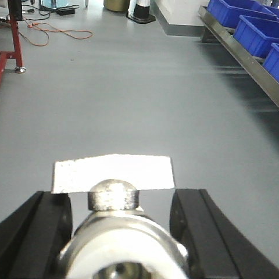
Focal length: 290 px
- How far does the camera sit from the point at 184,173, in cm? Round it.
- Roughly 159 centimeters.
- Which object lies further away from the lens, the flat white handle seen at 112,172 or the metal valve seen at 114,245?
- The more distant is the flat white handle.
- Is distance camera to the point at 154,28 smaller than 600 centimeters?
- yes
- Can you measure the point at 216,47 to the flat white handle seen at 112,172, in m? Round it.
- ~2.77 meters
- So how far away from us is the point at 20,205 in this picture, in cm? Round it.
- About 126 centimeters from the camera.
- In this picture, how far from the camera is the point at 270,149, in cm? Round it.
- 184 centimeters from the camera.
